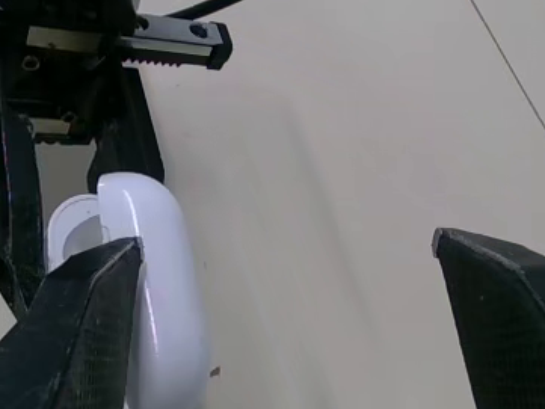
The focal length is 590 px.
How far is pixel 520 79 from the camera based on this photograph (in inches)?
15.58

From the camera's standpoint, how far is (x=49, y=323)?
69mm

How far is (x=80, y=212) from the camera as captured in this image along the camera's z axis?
120 mm

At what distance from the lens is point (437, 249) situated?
108 millimetres

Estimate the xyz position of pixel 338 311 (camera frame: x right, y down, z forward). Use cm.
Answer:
(2.9, 4.7, 26.3)

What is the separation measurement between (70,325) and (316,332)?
195 millimetres

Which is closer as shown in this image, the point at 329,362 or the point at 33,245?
the point at 33,245

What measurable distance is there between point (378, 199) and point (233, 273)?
9.1 centimetres

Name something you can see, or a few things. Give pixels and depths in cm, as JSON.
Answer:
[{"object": "raised lid", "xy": [157, 298], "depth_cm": 9.9}]

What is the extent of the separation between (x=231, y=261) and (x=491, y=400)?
0.18 metres

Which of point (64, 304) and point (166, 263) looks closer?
point (64, 304)

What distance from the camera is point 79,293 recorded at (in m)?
0.07

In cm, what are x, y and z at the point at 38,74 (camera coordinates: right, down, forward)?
(-6.2, -3.4, 15.1)

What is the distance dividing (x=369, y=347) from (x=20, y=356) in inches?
8.27

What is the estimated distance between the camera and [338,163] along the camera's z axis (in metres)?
0.31

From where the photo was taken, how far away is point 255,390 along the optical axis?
235 mm

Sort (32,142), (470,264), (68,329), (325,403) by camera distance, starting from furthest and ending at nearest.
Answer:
(325,403) → (32,142) → (470,264) → (68,329)

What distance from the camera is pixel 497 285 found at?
0.273 feet
